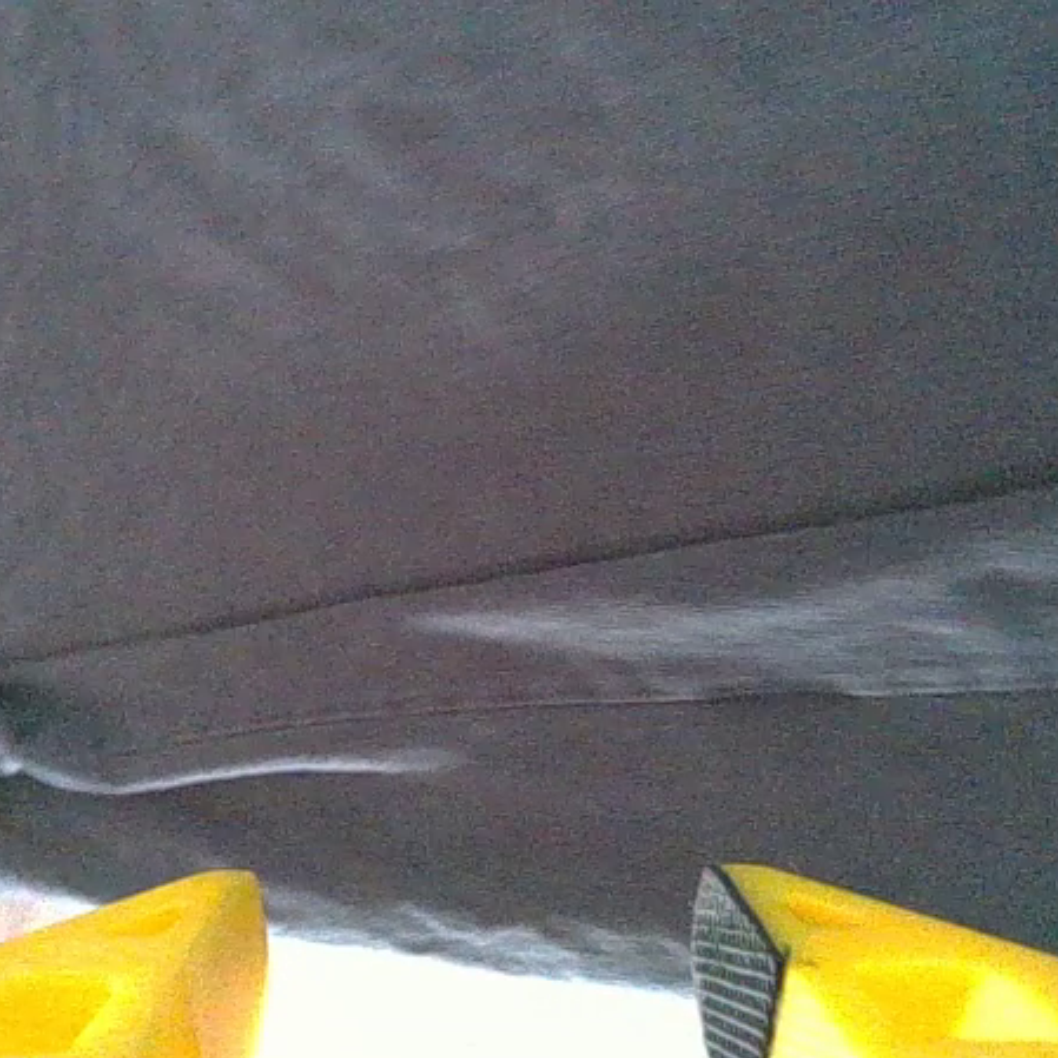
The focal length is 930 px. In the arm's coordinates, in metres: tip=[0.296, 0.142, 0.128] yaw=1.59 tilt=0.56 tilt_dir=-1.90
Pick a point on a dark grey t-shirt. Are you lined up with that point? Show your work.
Dark grey t-shirt: pixel (500, 354)
Going straight down, the gripper lands at: (768, 604)
Offset right in the image ≈ -0.062 m
Offset up in the image ≈ 0.049 m
Image right, in the arm's axes = (cos(yaw), sin(yaw)) = (cos(1.59), sin(1.59)) = (-0.019, 1.000)
Image up, in the arm's axes = (-sin(yaw), cos(yaw)) = (-1.000, -0.019)
Move = offset right × image right + offset up × image up = -0.062 × (-0.019, 1.000) + 0.049 × (-1.000, -0.019) = (-0.048, -0.063) m
New position = tip + move = (0.296, 0.142) + (-0.048, -0.063) = (0.248, 0.079) m
Distance to move = √((-0.048)² + (-0.063)²) = 0.079 m
Lined up (within 0.02 m)? 0.079 ≥ 0.02, so no
